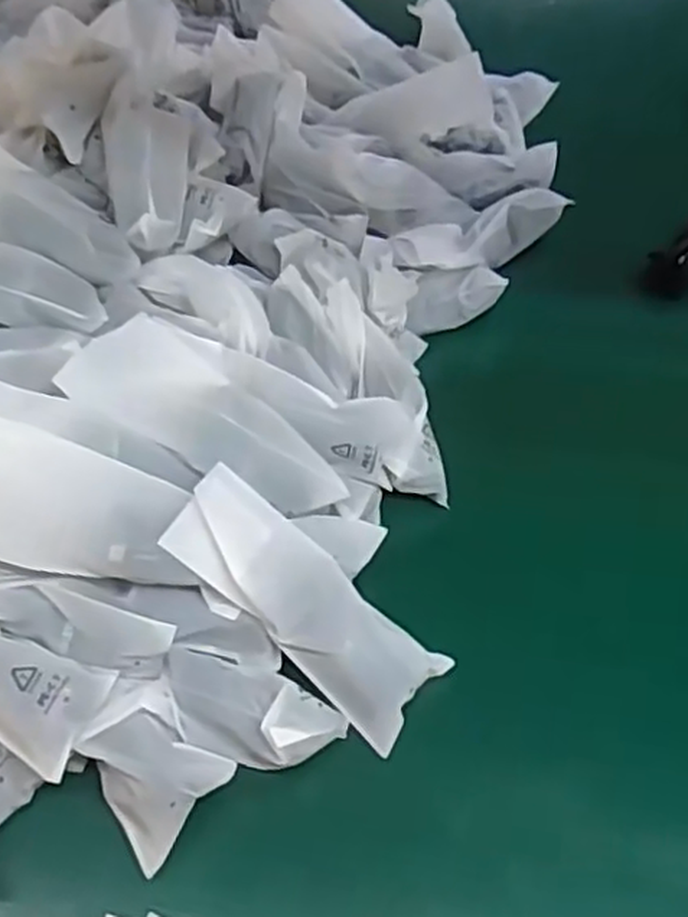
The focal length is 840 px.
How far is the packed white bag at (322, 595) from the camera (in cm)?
41.2
